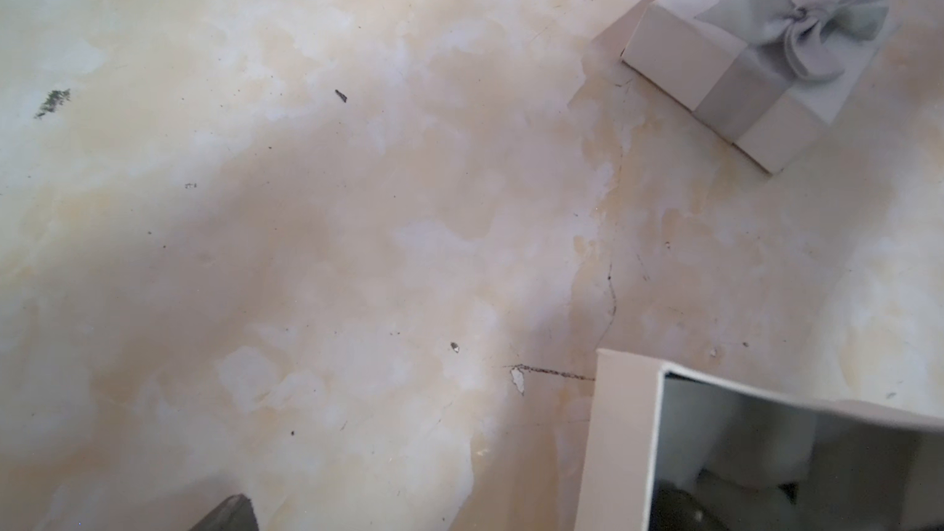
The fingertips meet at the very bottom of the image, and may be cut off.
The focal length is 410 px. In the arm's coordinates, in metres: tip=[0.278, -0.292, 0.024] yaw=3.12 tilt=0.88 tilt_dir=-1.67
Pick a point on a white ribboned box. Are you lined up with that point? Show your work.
White ribboned box: pixel (681, 50)
Where the gripper would land if lowered straight down: (444, 512)
Offset right in the image ≈ 0.089 m
Offset up in the image ≈ 0.148 m
Image right, in the arm's axes = (cos(yaw), sin(yaw)) = (cos(3.12), sin(3.12)) = (-1.000, 0.022)
Image up, in the arm's axes = (-sin(yaw), cos(yaw)) = (-0.022, -1.000)
Move = offset right × image right + offset up × image up = 0.089 × (-1.000, 0.022) + 0.148 × (-0.022, -1.000) = (-0.092, -0.146) m
New position = tip + move = (0.278, -0.292) + (-0.092, -0.146) = (0.186, -0.438) m
Length of the move = √((-0.092)² + (-0.146)²) = 0.173 m
Lined up (within 0.02 m)? 0.173 ≥ 0.02, so no
